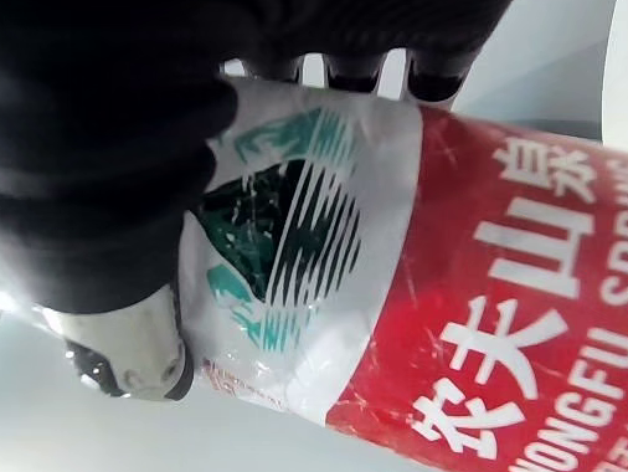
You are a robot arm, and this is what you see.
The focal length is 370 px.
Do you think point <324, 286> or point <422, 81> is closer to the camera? point <324, 286>
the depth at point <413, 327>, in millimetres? 72
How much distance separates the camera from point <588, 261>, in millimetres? 70
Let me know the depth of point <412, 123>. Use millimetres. 81
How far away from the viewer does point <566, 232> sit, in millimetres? 72
